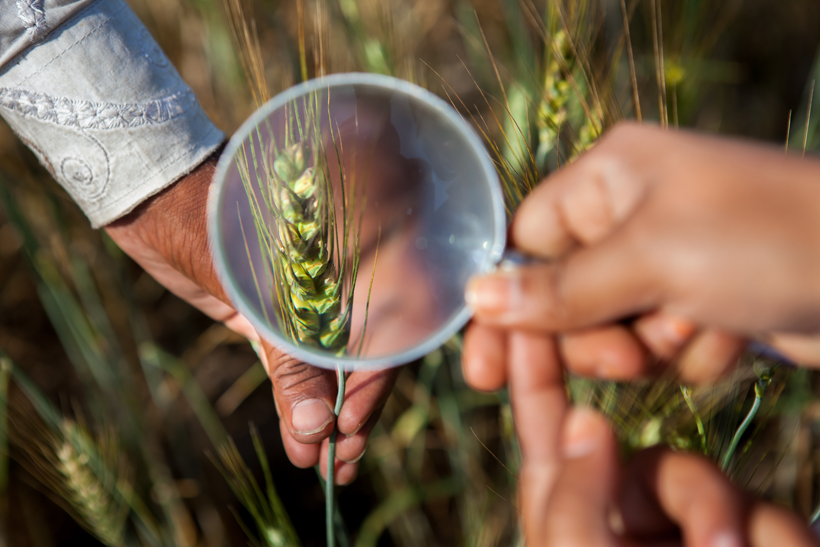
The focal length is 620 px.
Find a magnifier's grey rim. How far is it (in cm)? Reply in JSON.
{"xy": [217, 222], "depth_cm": 17.2}
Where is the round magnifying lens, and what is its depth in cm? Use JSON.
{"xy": [356, 221], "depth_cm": 18.8}
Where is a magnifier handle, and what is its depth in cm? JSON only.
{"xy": [522, 261], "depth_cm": 18.3}
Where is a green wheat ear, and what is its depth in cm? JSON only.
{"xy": [302, 231], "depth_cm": 16.8}
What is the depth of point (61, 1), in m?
0.190
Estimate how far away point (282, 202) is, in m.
0.168
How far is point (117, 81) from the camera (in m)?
0.197
